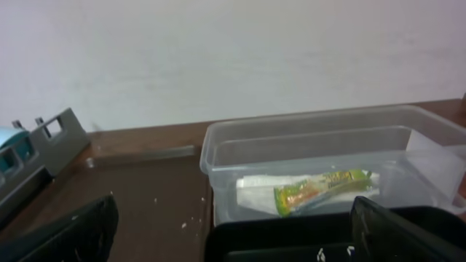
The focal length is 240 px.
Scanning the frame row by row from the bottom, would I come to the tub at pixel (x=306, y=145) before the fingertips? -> no
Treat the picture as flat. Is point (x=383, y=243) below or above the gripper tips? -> below
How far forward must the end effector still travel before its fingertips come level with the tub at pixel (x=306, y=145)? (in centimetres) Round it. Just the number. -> 28
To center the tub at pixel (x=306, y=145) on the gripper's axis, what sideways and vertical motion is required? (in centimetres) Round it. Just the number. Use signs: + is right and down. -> 13, 12
